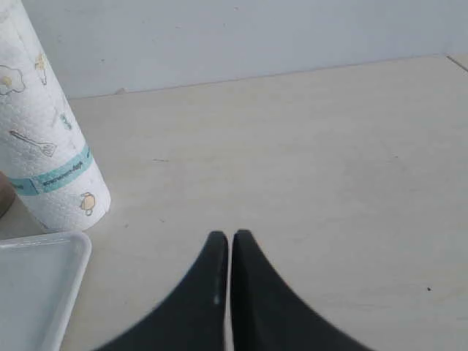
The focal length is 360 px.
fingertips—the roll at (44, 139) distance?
27.6 cm.
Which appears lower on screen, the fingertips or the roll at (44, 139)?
The fingertips.
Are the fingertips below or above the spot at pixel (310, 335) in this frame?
Above.
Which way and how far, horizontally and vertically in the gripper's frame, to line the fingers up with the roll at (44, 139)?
Left: 16.9 cm, then down: 2.6 cm.
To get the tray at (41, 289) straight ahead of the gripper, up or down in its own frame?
Down.
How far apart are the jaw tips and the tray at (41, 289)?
29.7 cm.
